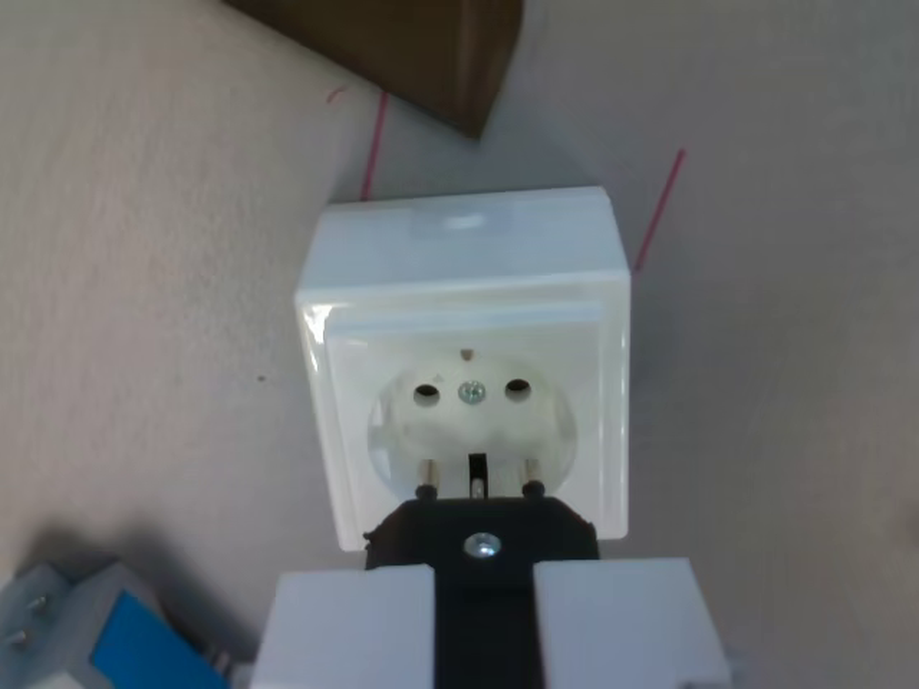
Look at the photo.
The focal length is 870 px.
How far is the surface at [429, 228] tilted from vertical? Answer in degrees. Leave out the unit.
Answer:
2
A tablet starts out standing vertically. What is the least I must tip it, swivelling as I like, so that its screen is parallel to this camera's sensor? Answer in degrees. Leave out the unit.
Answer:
62
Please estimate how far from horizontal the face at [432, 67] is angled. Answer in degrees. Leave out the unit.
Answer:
2
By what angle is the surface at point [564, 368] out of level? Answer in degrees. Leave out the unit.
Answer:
9
